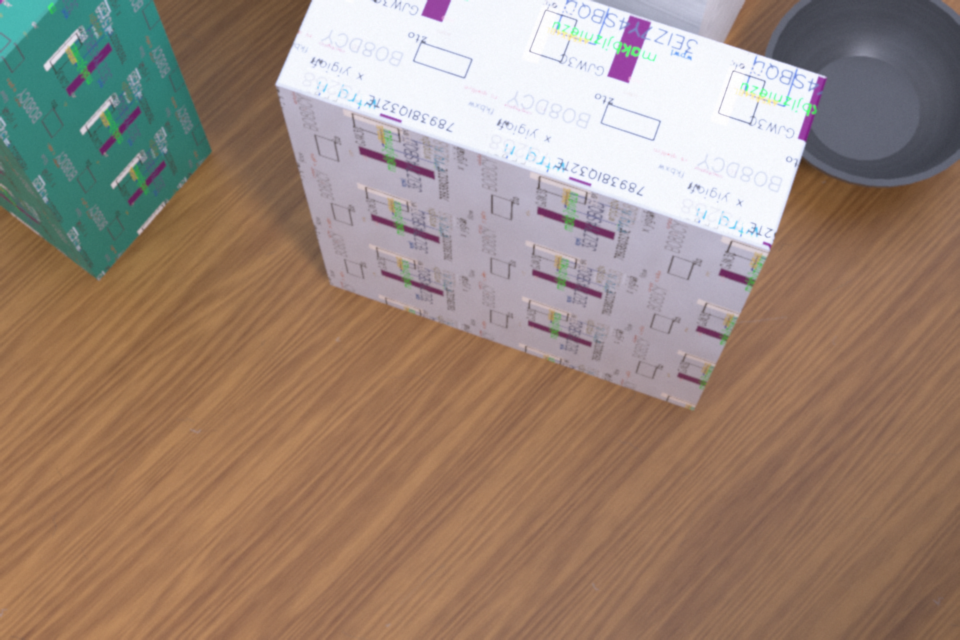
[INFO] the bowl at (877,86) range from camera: 737 millimetres
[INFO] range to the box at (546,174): 518 millimetres
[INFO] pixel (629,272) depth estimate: 572 millimetres
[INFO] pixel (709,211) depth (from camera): 514 millimetres
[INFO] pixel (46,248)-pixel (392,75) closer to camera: pixel (392,75)
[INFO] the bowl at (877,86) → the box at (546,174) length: 273 millimetres
